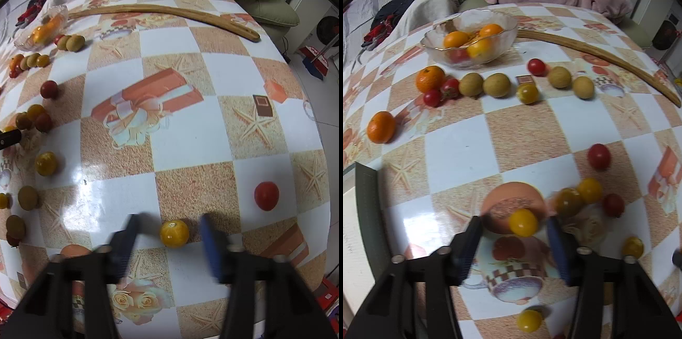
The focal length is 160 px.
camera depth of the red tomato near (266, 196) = 0.11 m.
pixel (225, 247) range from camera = 0.07 m.
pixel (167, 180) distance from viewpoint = 0.13 m.
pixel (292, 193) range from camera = 0.12 m.
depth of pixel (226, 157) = 0.13 m.
